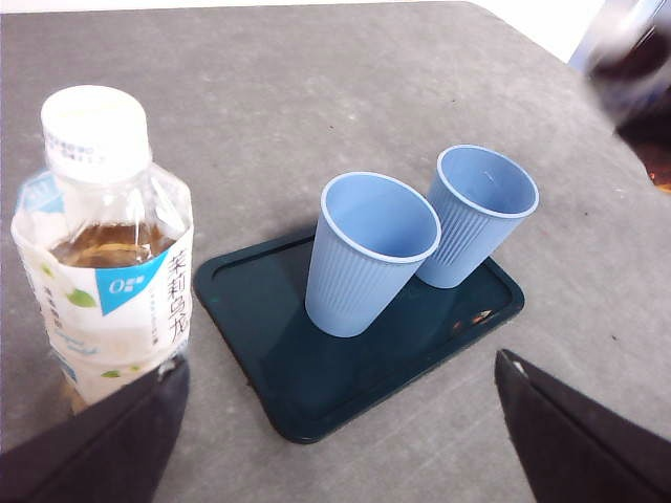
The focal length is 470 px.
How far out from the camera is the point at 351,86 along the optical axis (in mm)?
650

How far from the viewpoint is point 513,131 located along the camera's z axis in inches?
26.92

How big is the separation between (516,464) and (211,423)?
0.714 feet

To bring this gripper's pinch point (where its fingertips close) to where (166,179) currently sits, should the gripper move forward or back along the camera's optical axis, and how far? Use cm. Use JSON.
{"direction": "forward", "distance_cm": 6.1}

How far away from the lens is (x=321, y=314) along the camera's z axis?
357 millimetres

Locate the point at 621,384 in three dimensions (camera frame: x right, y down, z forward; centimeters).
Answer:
(24.5, 11.7, 42.3)

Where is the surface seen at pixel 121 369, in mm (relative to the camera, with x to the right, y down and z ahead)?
(-100, 53, 215)

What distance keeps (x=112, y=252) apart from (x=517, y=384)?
138 millimetres

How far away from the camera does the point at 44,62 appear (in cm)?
51.2

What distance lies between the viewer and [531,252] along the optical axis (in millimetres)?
514

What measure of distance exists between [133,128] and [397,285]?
0.205 meters

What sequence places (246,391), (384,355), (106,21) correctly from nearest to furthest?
(246,391) → (384,355) → (106,21)

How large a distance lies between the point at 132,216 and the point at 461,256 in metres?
0.286

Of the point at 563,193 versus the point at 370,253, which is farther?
the point at 563,193

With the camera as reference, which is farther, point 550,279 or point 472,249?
point 550,279

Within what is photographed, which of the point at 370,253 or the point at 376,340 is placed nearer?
the point at 370,253

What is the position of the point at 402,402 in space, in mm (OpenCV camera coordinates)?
(44, 112, 354)

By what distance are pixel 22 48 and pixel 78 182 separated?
0.490 metres

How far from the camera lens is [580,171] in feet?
2.155

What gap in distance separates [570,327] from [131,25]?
2.037ft

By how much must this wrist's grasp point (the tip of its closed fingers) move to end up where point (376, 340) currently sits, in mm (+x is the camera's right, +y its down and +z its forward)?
(26, 41, 258)

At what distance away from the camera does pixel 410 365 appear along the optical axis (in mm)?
372

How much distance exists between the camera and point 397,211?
1.152 ft

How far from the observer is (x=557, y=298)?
0.476 meters

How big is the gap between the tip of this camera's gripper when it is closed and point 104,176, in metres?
0.101

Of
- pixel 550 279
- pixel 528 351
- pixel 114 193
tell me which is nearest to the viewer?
pixel 114 193

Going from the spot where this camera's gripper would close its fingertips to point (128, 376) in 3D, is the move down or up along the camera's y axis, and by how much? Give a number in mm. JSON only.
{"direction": "down", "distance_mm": 28}
